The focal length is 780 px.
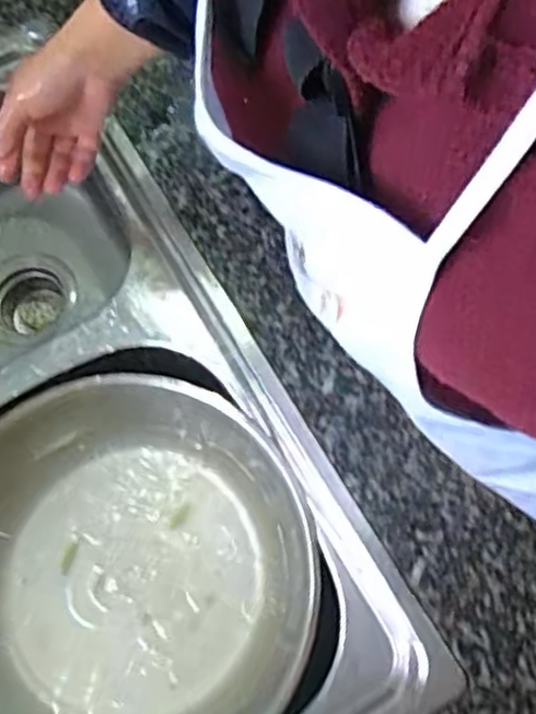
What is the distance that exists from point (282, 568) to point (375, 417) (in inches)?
5.84

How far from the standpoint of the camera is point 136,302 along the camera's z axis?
2.151 feet

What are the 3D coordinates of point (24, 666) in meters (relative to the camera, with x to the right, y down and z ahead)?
(-0.191, 0.243, 0.628)

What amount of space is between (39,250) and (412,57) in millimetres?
708

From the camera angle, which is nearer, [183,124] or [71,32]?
[71,32]

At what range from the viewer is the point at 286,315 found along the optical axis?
0.631 m

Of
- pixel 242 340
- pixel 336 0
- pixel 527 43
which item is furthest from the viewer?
pixel 242 340

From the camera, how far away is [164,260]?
666 millimetres

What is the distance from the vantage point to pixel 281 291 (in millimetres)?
638

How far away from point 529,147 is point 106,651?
566 millimetres

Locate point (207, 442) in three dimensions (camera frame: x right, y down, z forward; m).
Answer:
(-0.052, 0.073, 0.679)

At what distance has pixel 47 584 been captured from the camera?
651 millimetres

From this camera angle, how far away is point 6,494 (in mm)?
652

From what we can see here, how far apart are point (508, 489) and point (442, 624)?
106mm

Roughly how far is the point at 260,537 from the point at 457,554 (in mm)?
167

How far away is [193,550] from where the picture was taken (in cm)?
65.6

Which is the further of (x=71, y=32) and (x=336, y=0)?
(x=71, y=32)

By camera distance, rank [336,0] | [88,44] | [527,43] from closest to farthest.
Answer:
[527,43]
[336,0]
[88,44]

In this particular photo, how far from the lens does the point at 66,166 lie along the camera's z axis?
2.072 ft

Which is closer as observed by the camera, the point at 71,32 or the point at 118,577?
the point at 71,32

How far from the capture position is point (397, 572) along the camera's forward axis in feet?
1.847

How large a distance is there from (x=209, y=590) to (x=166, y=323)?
22.3 centimetres

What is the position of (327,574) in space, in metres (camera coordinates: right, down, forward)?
(0.044, 0.161, 0.584)
